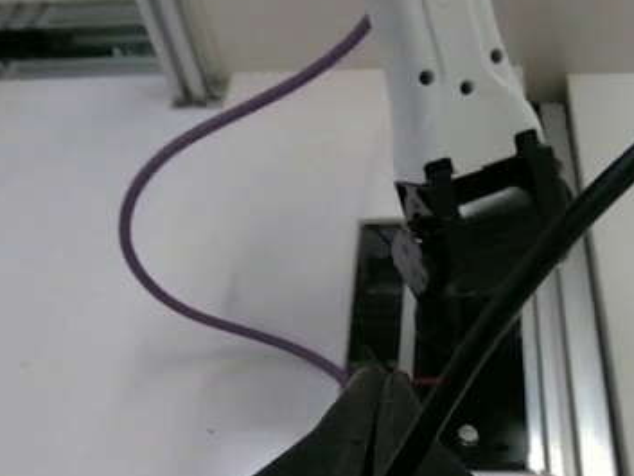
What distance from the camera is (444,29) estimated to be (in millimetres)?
317

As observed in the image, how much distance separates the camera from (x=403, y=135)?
1.124 feet

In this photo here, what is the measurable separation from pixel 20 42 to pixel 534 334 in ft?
2.147

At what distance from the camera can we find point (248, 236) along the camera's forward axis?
1.787ft

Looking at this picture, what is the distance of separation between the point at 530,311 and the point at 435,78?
200 mm

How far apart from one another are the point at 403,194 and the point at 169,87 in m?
0.371

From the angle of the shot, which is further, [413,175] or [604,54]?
[604,54]

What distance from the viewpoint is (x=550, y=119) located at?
610mm

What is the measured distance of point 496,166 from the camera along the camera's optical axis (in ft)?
1.083

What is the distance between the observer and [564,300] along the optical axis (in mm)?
464

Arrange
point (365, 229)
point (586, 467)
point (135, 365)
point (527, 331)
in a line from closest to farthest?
point (586, 467) → point (527, 331) → point (135, 365) → point (365, 229)

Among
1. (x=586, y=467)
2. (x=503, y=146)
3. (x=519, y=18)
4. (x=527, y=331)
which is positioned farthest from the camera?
(x=519, y=18)

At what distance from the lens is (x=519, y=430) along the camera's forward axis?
0.395 metres

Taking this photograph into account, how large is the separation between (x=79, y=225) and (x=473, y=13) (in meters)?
0.380

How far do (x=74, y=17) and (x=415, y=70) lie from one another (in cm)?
62.1

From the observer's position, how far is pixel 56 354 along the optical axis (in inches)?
19.58

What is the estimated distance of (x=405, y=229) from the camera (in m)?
0.361

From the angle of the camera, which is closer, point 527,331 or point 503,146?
point 503,146

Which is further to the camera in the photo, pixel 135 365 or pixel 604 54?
pixel 604 54

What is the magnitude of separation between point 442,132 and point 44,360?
1.064ft

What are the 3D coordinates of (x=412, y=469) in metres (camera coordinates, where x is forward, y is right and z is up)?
(0.088, 0.012, -0.030)

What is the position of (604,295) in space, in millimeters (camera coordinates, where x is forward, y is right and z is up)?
(455, 194, -38)

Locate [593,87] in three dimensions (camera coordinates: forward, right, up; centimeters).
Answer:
(60.9, 24.4, 13.4)
